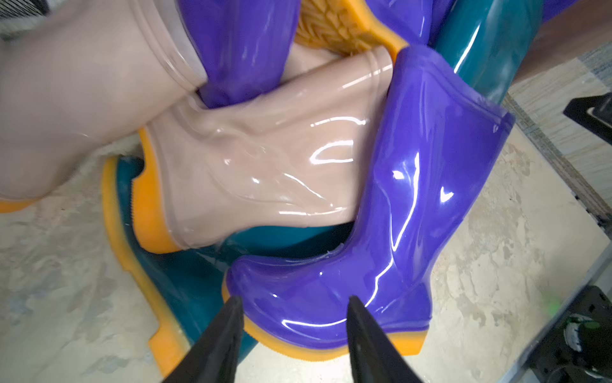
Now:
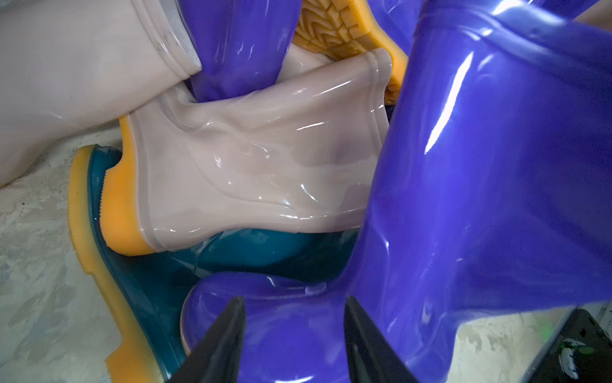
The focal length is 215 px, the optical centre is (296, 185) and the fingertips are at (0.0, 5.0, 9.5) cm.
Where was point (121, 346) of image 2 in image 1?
[159, 329]
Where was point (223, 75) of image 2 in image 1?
[229, 82]
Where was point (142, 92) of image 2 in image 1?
[155, 106]
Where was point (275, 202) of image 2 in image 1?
[285, 201]
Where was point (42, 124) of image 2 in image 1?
[71, 142]
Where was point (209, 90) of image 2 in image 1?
[217, 96]
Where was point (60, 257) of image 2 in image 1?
[99, 255]
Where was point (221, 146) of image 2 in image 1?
[233, 151]
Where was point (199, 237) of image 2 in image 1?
[219, 235]
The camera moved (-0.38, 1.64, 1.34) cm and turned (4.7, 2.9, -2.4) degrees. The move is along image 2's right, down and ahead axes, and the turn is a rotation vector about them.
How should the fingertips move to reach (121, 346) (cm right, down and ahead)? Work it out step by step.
In image 1: (159, 329)
Lens distortion: small, but non-square pixels can throw off triangulation
Depth ≈ 15.5 cm
Right of the camera ≈ -12.6 cm
Down from the camera ≈ 10.9 cm
Offset = (right, down, depth) - fingertips = (-12.6, 10.9, 15.5) - (0.0, 5.0, 9.5) = (-12.6, 5.9, 6.0) cm
Between the fingers? no
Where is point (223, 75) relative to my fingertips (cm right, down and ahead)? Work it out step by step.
In image 1: (229, 82)
Lens distortion: small
Without the rotation = (229, 82) rotated by (-4.7, -2.9, 2.4) degrees = (223, 99)
Shift in y = 99 - 75 = 24 px
Pixels from centre = 99 - 185 = -86 px
Depth = (focal length * move down - pixels from centre * move ahead) / shift = (215 * 1.64 - (-86) * 1.34) / 24 = (352.6 - (-115.24)) / 24 = 467.84 / 24 = 19.5 cm
Right of the camera ≈ -6.6 cm
Down from the camera ≈ -9.4 cm
Offset = (right, down, depth) - fingertips = (-6.6, -9.4, 19.5) - (0.0, 5.0, 9.5) = (-6.6, -14.4, 10.0) cm
Between the fingers? no
